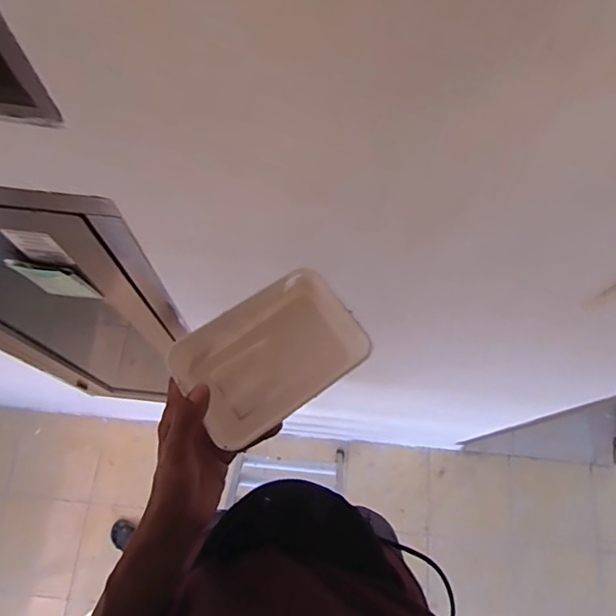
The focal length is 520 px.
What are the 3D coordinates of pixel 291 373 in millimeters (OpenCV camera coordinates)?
(-16, 65, 511)

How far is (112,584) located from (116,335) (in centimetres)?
163.4

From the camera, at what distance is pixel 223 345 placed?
510 mm

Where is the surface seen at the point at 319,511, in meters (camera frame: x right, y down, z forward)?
(0.013, 0.234, 0.591)

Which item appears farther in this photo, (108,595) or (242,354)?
(242,354)

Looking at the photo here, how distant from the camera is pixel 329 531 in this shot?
22.93 inches

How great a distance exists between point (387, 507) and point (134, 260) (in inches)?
78.47

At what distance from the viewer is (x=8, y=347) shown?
143.1 centimetres

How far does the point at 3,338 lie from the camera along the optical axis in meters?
1.392

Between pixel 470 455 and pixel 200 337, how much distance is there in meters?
2.344

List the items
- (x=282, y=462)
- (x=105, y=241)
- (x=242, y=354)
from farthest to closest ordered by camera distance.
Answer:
(x=282, y=462) → (x=105, y=241) → (x=242, y=354)

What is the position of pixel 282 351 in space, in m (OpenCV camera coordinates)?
(-0.026, 0.044, 0.517)

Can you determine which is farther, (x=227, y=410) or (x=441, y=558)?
(x=441, y=558)

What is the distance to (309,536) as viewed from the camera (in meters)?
0.585

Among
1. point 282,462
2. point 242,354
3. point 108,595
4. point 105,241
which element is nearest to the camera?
point 108,595

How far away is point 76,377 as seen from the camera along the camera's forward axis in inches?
72.37

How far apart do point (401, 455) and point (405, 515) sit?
10.72 inches

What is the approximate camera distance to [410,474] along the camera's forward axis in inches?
96.74

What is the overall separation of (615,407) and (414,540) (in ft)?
3.718

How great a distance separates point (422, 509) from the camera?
244.2 cm

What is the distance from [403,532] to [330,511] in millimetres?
2040

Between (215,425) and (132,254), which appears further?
(132,254)

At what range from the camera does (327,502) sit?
1.942ft
